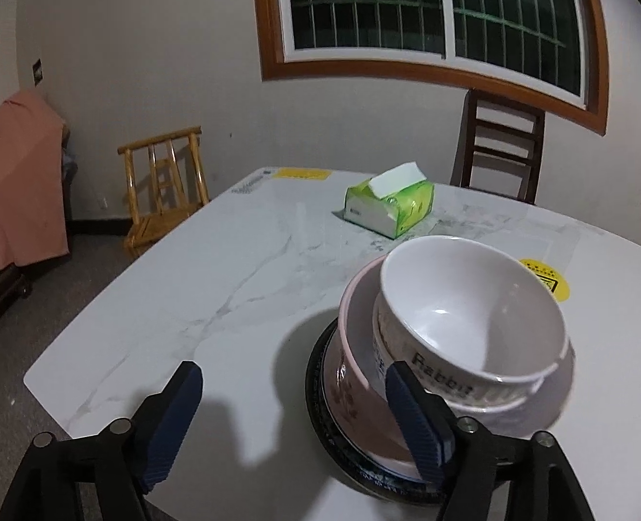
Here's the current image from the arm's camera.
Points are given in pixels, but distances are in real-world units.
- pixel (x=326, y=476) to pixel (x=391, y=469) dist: 2.3 inches.
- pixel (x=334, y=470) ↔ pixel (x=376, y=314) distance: 4.6 inches.
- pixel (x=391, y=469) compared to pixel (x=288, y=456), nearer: Pixel (x=391, y=469).
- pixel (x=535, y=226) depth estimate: 19.2 inches.
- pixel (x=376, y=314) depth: 6.1 inches.
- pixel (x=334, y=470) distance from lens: 6.6 inches.
